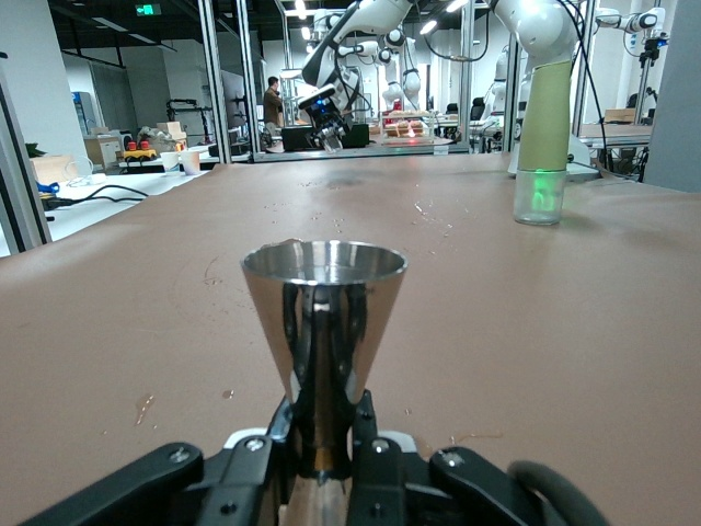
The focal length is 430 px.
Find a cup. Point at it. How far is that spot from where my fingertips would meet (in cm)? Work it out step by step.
Where the fingertips would meet: pixel (327, 428), depth ≈ 16.4 cm
Cup: pixel (539, 196), depth ≈ 65.7 cm
Ahead = object depth - fingertip depth = 65.7 - 16.4 = 49.3 cm
Right of the fingertips ≈ 29.9 cm
Down from the fingertips ≈ -17.2 cm
Straight-line distance = sqrt(ahead^2 + right^2 + down^2) = sqrt(49.3^2 + 29.9^2 + (-17.2)^2) = 60.2 cm
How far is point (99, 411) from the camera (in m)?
0.274
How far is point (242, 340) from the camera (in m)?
0.357
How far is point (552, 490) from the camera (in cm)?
10.4
